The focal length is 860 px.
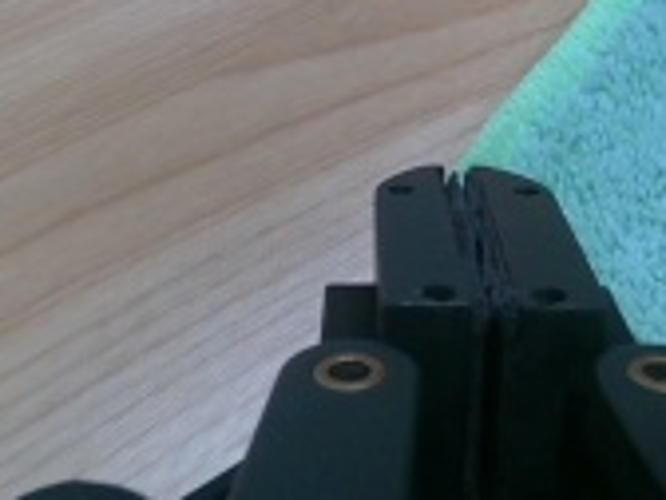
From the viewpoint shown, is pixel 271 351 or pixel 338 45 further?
pixel 338 45

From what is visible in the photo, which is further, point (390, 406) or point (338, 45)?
point (338, 45)

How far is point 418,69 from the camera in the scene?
133 millimetres

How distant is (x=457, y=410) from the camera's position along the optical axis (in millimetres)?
81

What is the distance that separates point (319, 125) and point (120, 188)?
3.0cm

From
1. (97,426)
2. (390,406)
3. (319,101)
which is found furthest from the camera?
(319,101)

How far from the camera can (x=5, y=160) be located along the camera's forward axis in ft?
0.416

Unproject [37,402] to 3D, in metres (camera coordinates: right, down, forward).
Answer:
(-0.037, 0.019, 0.111)

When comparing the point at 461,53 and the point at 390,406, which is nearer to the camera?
the point at 390,406

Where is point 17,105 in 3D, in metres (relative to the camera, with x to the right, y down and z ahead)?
(-0.046, -0.021, 0.131)

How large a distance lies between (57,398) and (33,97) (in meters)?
0.047

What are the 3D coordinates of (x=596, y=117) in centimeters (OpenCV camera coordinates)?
(3.6, -1.8, 11.5)

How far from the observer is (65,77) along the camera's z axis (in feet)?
0.436

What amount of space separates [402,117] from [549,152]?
26 mm

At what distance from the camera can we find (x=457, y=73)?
13.3cm

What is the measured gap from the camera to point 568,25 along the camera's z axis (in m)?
0.132

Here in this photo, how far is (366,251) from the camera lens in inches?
4.72

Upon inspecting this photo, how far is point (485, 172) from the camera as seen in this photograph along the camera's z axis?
10.5cm

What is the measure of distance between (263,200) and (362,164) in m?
0.015

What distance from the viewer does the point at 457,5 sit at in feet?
0.454

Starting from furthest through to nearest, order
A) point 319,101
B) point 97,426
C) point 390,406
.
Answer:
point 319,101 > point 97,426 > point 390,406

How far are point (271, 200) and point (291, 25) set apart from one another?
0.103ft
